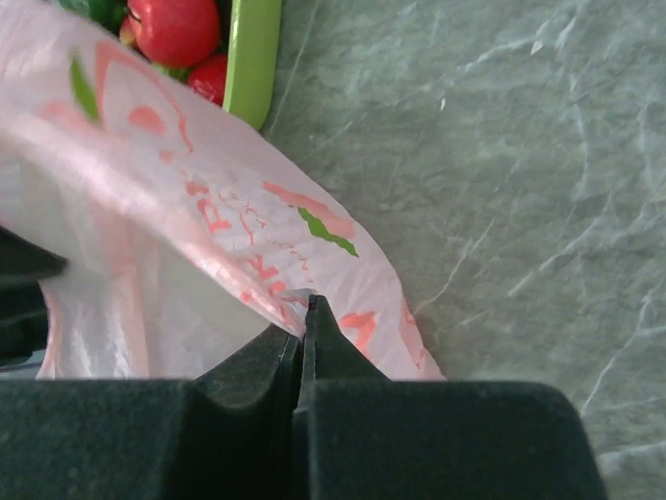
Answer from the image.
Operator: Estimate the distance that separates the spot at pixel (471, 361) and the spot at pixel (466, 364). Answer in mm. Roughly is fine.
Robot: My estimate is 5 mm.
Operator: Measure the straight-line distance from the spot at pixel (405, 21) to the spot at pixel (501, 67). Answer in mm. Roughly is fine.
Robot: Straight line: 91 mm.
Operator: Say the depth of the spot at pixel (405, 21). Answer in mm. Roughly is fine.
Robot: Somewhere near 367 mm.
Operator: What's the distance from my viewpoint to the spot at pixel (81, 277), in mm? Roughly is fine.
Robot: Somewhere near 189 mm.
